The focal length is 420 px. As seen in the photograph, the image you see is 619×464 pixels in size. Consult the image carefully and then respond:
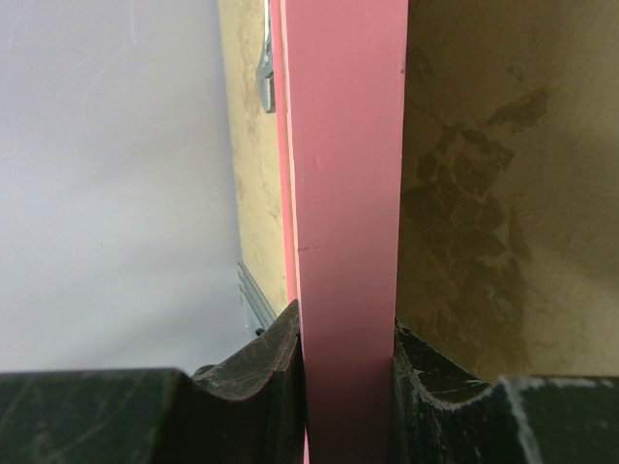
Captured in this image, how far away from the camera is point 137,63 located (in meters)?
0.62

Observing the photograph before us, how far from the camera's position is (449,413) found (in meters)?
0.04

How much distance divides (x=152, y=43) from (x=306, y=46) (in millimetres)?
636

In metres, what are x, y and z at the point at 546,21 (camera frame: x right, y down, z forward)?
(0.085, -0.075, 0.142)

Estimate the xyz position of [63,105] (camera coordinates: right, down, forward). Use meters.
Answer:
(-0.337, -0.173, 0.611)

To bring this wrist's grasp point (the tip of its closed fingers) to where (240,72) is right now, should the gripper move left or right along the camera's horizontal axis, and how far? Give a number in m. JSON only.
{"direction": "left", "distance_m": 0.102}

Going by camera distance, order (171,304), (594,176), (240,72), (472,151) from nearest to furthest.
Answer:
1. (594,176)
2. (472,151)
3. (240,72)
4. (171,304)

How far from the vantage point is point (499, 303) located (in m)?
0.19

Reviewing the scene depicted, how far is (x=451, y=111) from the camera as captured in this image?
0.648 feet

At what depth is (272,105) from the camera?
0.44 meters

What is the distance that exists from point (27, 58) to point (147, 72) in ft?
0.46

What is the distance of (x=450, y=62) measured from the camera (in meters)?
0.19

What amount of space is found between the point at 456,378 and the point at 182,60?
66.3cm

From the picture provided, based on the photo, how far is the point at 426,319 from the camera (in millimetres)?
247

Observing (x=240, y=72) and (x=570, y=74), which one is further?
(x=240, y=72)

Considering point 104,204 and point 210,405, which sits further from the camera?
point 104,204

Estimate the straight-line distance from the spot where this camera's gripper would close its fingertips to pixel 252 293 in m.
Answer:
0.60

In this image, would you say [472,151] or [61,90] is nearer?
[472,151]

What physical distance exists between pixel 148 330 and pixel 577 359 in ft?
2.46

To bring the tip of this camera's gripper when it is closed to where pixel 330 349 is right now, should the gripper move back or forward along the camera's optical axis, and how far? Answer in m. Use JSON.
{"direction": "back", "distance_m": 0.056}

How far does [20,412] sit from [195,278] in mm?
766

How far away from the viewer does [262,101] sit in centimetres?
46.6

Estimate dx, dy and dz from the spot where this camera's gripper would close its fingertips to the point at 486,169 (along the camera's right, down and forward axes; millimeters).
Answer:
(67, -56, 35)

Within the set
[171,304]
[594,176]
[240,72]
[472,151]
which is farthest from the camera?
[171,304]

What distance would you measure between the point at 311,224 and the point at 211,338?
2.630ft

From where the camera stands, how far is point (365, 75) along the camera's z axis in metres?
0.07

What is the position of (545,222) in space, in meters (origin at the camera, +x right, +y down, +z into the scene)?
(0.094, -0.004, 0.157)
